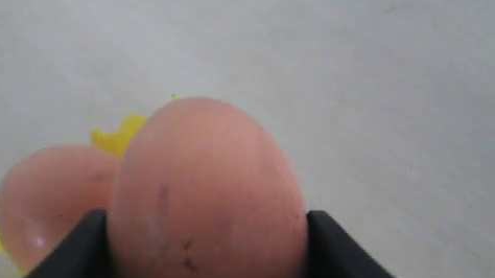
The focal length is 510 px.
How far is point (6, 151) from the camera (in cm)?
24.8
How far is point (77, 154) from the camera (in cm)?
15.3
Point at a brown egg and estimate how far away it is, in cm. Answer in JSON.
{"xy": [209, 234], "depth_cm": 9.2}
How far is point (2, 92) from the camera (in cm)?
27.1
